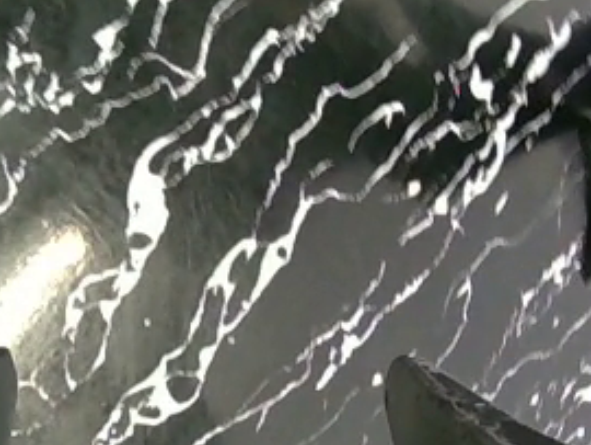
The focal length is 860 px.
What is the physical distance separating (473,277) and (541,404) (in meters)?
0.13

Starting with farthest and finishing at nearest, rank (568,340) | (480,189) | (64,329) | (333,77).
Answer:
1. (568,340)
2. (480,189)
3. (333,77)
4. (64,329)

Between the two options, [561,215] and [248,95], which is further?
[561,215]

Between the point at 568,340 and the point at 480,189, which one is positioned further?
the point at 568,340

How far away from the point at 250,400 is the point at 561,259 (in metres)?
0.19

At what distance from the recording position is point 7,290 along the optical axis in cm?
25.2

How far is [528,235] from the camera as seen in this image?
413 millimetres

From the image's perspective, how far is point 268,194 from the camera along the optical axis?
303mm

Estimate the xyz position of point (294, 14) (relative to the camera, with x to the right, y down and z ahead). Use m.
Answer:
(-0.001, -0.067, 0.281)

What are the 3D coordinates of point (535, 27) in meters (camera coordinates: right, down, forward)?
(0.096, -0.078, 0.358)

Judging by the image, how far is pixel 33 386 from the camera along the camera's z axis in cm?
27.1

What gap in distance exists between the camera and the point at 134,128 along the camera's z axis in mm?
259

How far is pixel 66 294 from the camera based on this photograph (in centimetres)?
26.6

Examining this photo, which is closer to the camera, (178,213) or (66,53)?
(66,53)

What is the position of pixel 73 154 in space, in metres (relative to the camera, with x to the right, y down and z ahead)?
(-0.066, -0.020, 0.249)

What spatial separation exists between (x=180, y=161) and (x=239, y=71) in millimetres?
34

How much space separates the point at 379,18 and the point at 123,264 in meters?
0.12

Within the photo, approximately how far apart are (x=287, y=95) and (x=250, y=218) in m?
0.04

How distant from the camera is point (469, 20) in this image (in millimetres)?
333

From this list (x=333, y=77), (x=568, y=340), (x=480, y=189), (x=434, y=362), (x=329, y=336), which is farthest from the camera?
(x=568, y=340)

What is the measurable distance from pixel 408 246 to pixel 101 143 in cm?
15.3

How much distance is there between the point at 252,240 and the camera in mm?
307

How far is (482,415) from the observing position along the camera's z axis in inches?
4.40
